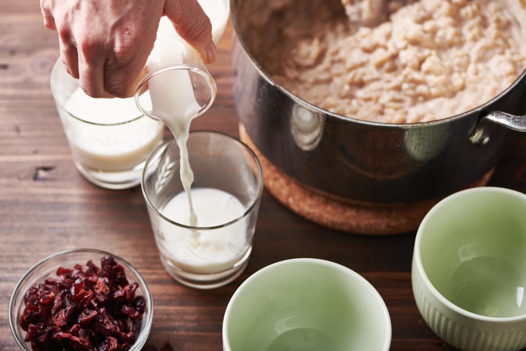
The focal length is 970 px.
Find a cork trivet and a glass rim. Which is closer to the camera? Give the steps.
Cork trivet: pixel (342, 208), depth: about 70.5 cm
Glass rim: pixel (214, 227), depth: about 62.6 cm
Comparison: 62.6 < 70.5
Closer: glass rim
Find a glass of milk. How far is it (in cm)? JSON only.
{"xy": [211, 207], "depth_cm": 68.7}
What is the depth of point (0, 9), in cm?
84.5
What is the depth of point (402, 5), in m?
0.752
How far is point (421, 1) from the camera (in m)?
0.742
